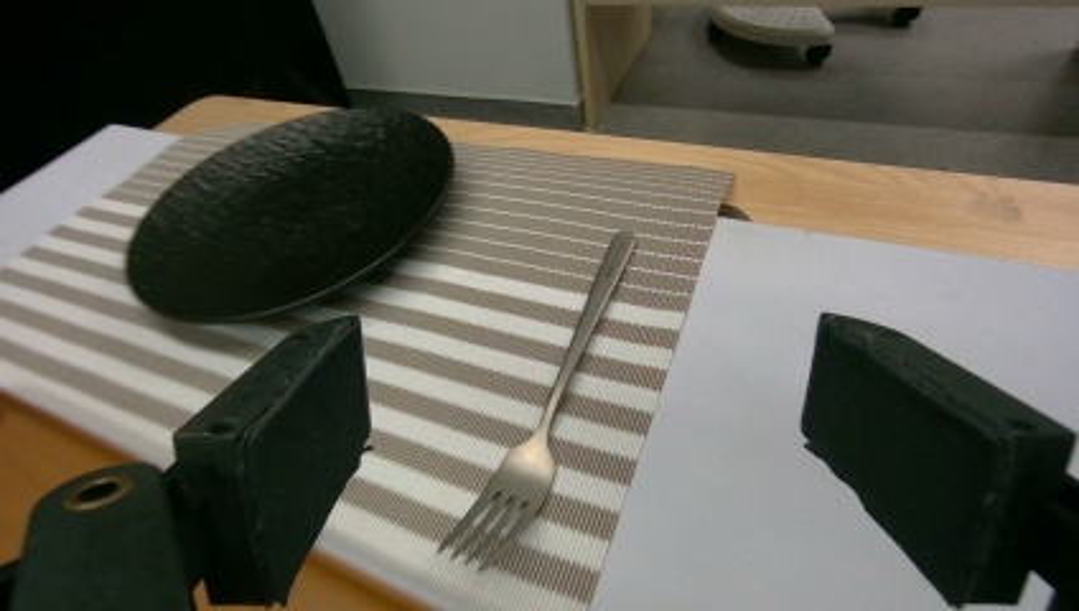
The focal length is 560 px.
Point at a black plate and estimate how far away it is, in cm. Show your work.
Location: (286, 212)
Opposite edges: (133, 291), (443, 136)
Apparent span = √((443 - 133)² + (291 - 136)²) = 347 px
Real span ≈ 20.2 cm
Depth = focal length · real span / apparent span = 560 · 20.2 / 347 = 32.6 cm
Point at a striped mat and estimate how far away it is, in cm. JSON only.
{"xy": [497, 240], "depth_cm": 32.1}
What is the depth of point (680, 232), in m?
0.30
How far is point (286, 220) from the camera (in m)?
0.36
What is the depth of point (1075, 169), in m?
1.13
